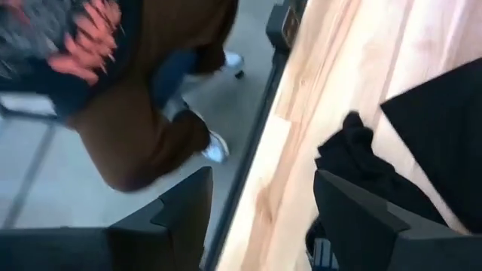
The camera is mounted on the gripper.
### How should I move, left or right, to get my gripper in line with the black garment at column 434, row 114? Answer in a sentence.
To reach the black garment at column 434, row 114, the hand has to go right.

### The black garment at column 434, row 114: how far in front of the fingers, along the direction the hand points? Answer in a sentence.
The forward distance from the fingertips along the gripper's pointing direction to the black garment at column 434, row 114 is 6 in.

